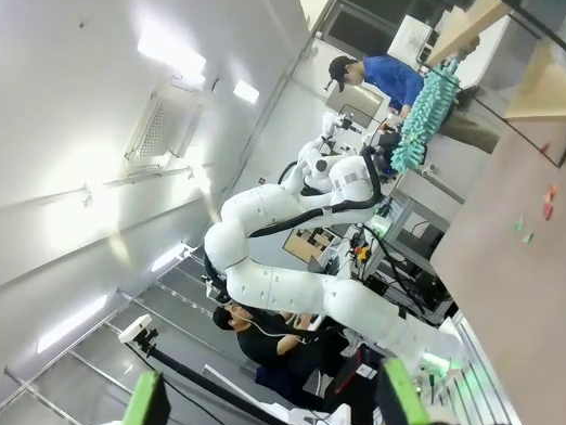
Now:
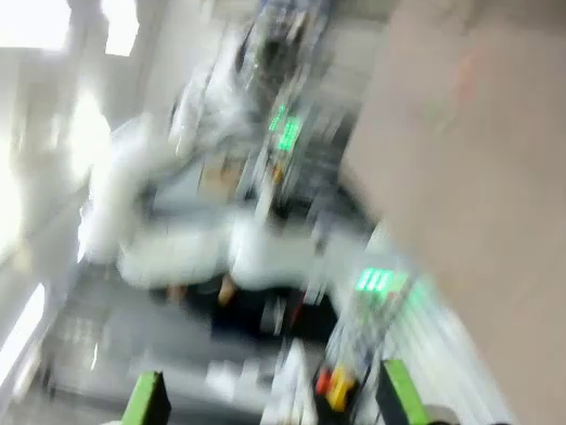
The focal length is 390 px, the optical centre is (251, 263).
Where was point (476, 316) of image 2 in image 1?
[525, 385]
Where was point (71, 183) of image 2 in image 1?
[168, 201]
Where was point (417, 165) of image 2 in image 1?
[504, 262]
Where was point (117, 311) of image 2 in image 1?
[172, 332]
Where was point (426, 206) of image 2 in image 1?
[504, 296]
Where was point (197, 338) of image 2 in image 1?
[238, 383]
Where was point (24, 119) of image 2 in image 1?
[148, 126]
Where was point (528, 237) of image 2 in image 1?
out of view
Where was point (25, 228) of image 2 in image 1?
[116, 224]
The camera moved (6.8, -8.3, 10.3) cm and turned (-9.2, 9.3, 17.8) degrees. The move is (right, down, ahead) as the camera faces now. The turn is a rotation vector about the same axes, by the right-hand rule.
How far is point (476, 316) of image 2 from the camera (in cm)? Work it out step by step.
In image 1: (525, 385)
Lens distortion: too large to triangulate
Depth by eye ~ 42.1 cm
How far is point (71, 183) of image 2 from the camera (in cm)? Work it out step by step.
In image 1: (168, 201)
Lens distortion: too large to triangulate
Depth by eye ~ 372.0 cm
